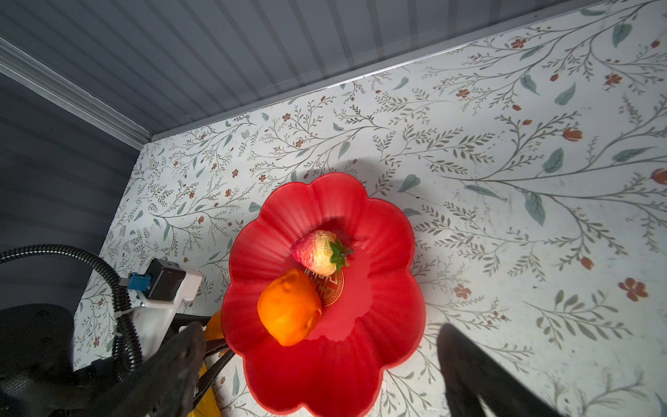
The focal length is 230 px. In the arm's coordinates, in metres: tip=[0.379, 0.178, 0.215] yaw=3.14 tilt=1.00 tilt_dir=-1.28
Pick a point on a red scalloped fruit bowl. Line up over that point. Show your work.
Red scalloped fruit bowl: at (323, 374)
Spot straight below the gripper: (389, 332)
Gap right in the picture: about -0.077 m
Gap up in the picture: about -0.037 m
Picture right, in the arm's axes = (cos(yaw), sin(yaw)) = (cos(3.14), sin(3.14)) = (-1.000, 0.002)
Picture up, in the arm's axes = (-sin(yaw), cos(yaw)) = (-0.002, -1.000)
Move = gap right * picture right + gap up * picture up = -0.077 * (-1.000, 0.002) + (-0.037) * (-0.002, -1.000) = (0.077, 0.037) m
New position = tip + move = (0.379, 0.178) + (0.077, 0.037) = (0.456, 0.215) m
Distance to move = sqrt(0.077^2 + 0.037^2) = 0.085 m
Already lined up (within 0.02 m)? 0.085 >= 0.02, so no
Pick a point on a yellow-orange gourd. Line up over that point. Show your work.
Yellow-orange gourd: at (288, 304)
Spot straight below the gripper: (389, 332)
Gap right in the picture: about -0.097 m
Gap up in the picture: about 0.026 m
Picture right, in the arm's axes = (cos(yaw), sin(yaw)) = (cos(3.14), sin(3.14)) = (-1.000, 0.002)
Picture up, in the arm's axes = (-sin(yaw), cos(yaw)) = (-0.002, -1.000)
Move = gap right * picture right + gap up * picture up = -0.097 * (-1.000, 0.002) + 0.026 * (-0.002, -1.000) = (0.097, -0.026) m
New position = tip + move = (0.379, 0.178) + (0.097, -0.026) = (0.476, 0.152) m
Distance to move = sqrt(0.097^2 + (-0.026)^2) = 0.100 m
Already lined up (within 0.02 m)? 0.100 >= 0.02, so no
